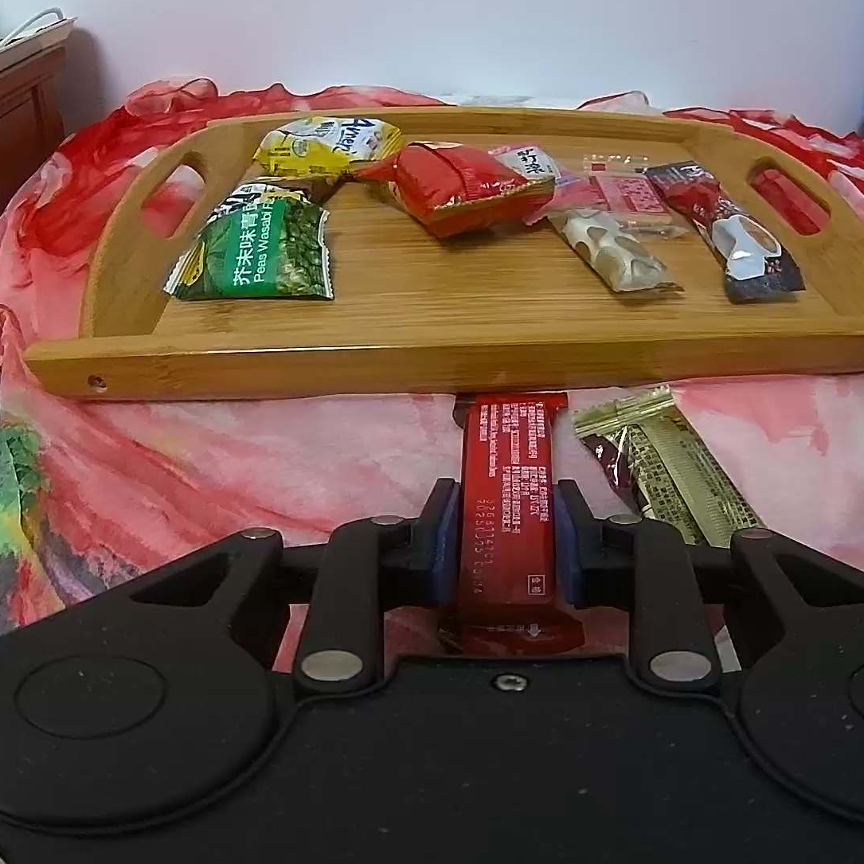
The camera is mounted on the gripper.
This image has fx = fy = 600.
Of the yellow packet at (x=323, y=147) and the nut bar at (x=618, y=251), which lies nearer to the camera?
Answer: Measured from the camera, the closer of the yellow packet at (x=323, y=147) and the nut bar at (x=618, y=251) is the nut bar.
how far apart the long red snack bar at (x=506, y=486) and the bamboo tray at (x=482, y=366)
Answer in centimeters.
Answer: The Euclidean distance from the long red snack bar at (x=506, y=486) to the bamboo tray at (x=482, y=366) measures 5.1 cm.
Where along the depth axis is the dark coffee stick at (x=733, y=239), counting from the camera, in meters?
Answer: The dark coffee stick at (x=733, y=239) is at a depth of 0.256 m.
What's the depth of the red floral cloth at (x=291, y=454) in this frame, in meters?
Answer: The distance from the camera to the red floral cloth at (x=291, y=454) is 0.180 m.
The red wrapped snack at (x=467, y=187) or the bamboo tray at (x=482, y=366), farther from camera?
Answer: Checking the red wrapped snack at (x=467, y=187) against the bamboo tray at (x=482, y=366), the farther from the camera turns out to be the red wrapped snack.
